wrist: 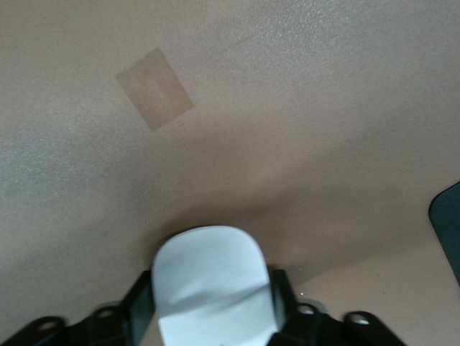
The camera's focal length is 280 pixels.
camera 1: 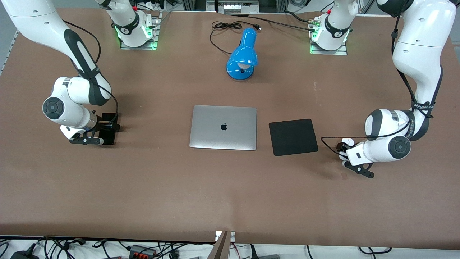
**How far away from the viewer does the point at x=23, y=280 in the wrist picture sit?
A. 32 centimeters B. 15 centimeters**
B.

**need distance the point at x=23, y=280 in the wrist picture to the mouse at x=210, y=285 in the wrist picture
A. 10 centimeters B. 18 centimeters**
A.

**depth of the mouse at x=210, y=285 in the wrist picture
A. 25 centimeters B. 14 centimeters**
B.

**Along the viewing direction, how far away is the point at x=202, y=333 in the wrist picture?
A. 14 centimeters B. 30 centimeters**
A.

